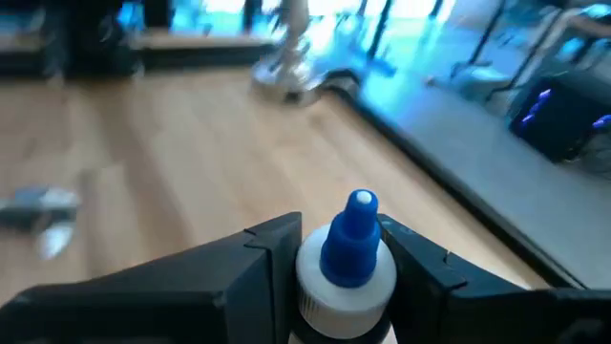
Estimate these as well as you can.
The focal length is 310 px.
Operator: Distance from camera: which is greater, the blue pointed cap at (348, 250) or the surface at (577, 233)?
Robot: The surface at (577, 233)
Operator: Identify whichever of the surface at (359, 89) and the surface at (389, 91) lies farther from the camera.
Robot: The surface at (389, 91)
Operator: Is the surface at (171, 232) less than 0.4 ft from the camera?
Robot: No
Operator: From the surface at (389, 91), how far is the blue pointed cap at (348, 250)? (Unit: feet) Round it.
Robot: Around 9 ft
